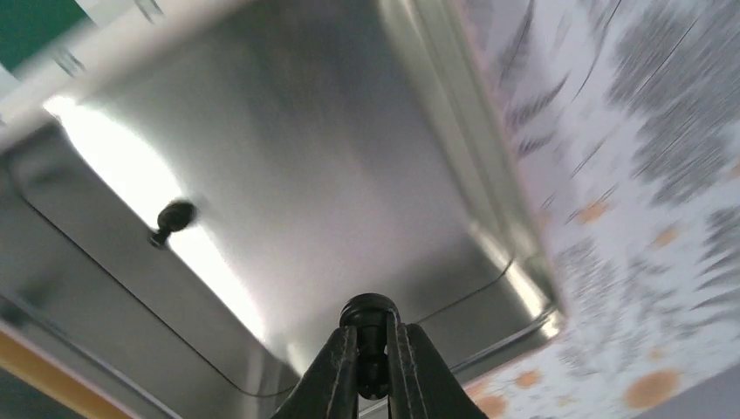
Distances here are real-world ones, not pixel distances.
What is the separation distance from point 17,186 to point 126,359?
0.09 meters

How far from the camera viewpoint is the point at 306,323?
0.21m

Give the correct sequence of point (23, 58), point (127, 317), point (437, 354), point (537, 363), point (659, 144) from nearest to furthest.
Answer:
point (437, 354), point (23, 58), point (127, 317), point (659, 144), point (537, 363)

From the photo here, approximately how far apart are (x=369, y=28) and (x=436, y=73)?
35mm

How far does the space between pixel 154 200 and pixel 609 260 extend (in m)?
0.26

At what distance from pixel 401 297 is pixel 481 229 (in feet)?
0.19

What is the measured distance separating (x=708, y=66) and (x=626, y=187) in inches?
2.69

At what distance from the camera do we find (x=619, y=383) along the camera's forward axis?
29.1cm

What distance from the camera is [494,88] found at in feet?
0.57

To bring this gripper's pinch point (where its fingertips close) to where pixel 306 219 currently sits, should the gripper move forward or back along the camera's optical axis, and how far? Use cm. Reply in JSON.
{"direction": "forward", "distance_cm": 8.9}

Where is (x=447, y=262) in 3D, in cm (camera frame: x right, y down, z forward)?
(4.2, 2.8, 20.9)

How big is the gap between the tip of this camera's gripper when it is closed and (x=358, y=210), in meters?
0.10

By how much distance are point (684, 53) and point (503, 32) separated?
0.319 feet

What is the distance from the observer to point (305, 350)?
0.723ft

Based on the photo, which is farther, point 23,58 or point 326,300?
point 326,300

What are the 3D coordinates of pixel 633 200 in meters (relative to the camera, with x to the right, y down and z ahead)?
(0.152, -0.007, 0.216)

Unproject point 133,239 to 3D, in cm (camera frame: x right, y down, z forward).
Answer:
(-11.2, 1.3, 17.4)

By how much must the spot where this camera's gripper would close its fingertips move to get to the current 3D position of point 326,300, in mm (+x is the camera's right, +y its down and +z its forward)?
(-27, 15, 112)

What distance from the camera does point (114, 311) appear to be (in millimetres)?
176

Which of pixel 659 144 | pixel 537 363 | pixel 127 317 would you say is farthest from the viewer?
pixel 537 363

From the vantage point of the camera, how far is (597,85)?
18.2 centimetres

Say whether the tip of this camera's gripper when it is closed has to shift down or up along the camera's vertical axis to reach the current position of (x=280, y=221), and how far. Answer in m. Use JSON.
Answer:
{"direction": "up", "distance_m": 0.030}

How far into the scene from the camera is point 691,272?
0.25m

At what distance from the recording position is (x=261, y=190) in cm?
17.4

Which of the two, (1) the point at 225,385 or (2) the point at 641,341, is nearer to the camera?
(1) the point at 225,385

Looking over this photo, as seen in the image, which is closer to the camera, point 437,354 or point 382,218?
point 437,354

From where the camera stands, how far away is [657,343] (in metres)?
0.28
